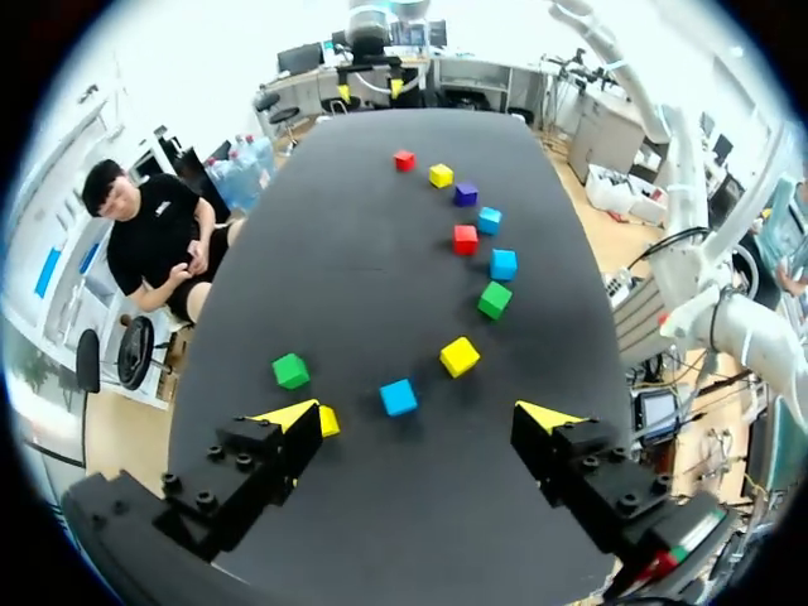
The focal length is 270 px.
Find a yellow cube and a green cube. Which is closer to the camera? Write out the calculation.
Yellow cube: at (458, 356), depth ~ 28.2 cm
Green cube: at (495, 297), depth ~ 31.5 cm
Compare the depths: 28.2 < 31.5
Closer to the camera: yellow cube
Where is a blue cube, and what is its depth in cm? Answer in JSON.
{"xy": [399, 400], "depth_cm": 26.2}
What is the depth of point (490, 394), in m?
0.29
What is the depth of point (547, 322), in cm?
32.7
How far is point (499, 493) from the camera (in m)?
0.23
